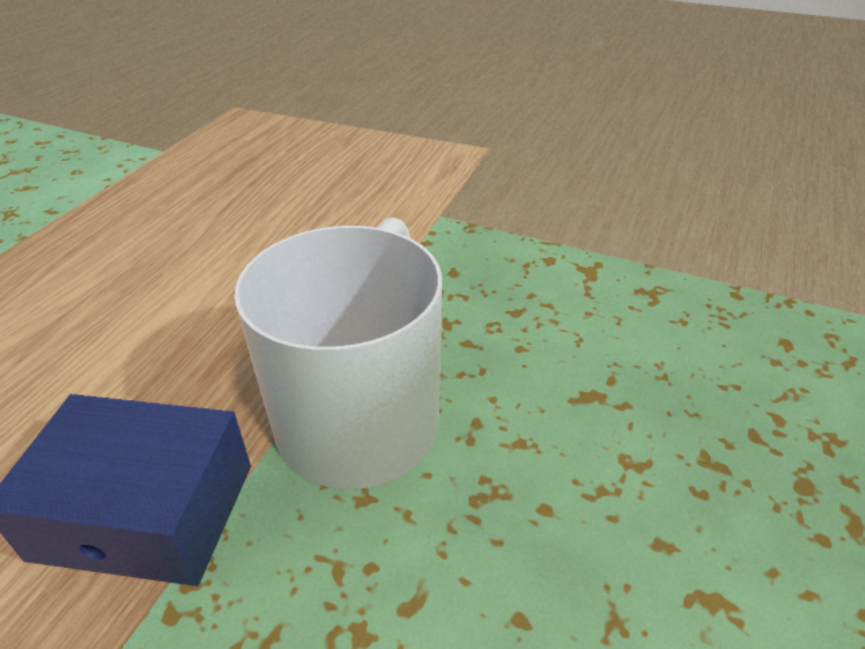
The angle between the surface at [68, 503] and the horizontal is 0°.
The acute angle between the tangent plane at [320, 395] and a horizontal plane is 89°.
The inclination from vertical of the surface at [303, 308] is 1°.
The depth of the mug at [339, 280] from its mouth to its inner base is 7 cm.
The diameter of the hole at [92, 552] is 1 cm.
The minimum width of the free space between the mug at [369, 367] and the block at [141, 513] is 1 cm.
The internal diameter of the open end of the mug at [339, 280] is 7 cm.
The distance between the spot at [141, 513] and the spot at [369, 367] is 8 cm.
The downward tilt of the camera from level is 40°.
